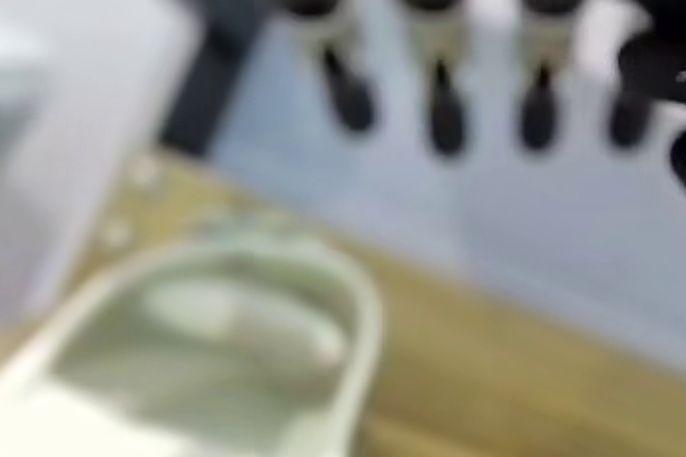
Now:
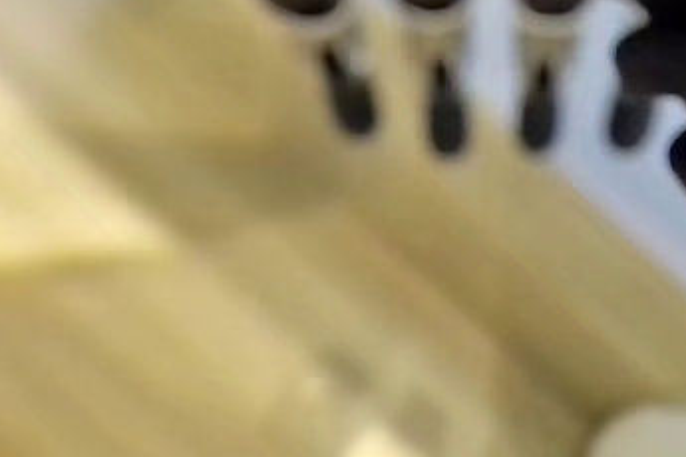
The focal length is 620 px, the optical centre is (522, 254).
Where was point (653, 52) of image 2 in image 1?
on the gripper
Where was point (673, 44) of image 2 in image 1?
on the gripper
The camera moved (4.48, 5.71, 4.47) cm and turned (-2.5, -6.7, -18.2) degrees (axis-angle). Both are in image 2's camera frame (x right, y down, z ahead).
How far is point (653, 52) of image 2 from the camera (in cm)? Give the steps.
Same point in image 1: it moves with the camera, so can't triangulate
Depth by eye ~ 7.3 cm
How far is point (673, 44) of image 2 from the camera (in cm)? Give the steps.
Same point in image 1: it moves with the camera, so can't triangulate
Depth by eye ~ 7.0 cm
